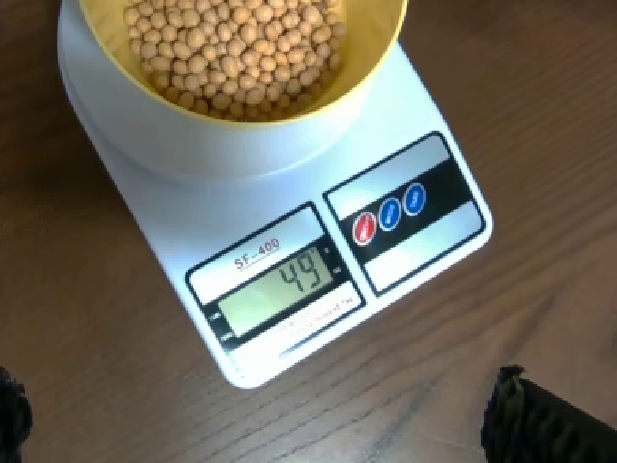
left/right distance from the fingertips to the white rectangular scale seen at (188, 218)
Taken left-right from the claw, the white rectangular scale seen at (188, 218) is located 0.033 m to the left.
After a 0.096 m push forward along its pointing axis, is the end effector still shy of the white rectangular scale seen at (188, 218)? Reply YES or NO.
YES
